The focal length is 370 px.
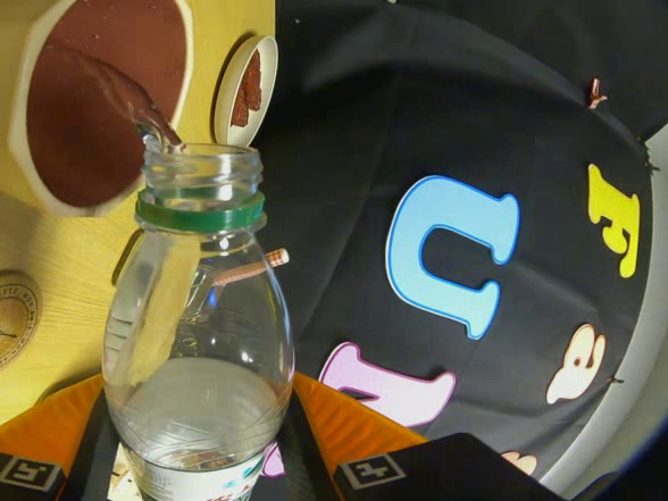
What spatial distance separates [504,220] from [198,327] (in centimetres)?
83.0

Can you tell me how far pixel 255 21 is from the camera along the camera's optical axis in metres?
0.454

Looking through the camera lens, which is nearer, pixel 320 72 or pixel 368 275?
pixel 368 275

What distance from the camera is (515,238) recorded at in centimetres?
78.9

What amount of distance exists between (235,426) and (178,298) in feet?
0.162

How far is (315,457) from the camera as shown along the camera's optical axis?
9.1cm

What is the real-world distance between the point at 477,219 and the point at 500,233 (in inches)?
2.76

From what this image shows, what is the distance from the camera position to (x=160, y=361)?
8.8cm

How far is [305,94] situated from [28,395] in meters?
0.828

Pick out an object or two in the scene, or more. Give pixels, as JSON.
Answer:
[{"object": "cup", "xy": [44, 88]}, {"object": "clear bottle", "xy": [197, 342]}]

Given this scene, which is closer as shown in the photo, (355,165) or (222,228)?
(222,228)

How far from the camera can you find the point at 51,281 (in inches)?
9.20

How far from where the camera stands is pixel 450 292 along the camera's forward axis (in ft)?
2.407

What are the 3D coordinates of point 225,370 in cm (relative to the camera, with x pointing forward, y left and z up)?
(9.4, 2.7, -3.8)

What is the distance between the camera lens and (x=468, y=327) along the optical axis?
72.9 centimetres

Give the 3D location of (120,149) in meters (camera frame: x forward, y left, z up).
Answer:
(0.108, 0.072, 0.041)

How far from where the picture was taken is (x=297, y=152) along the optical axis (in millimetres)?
744

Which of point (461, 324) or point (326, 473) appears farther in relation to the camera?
point (461, 324)
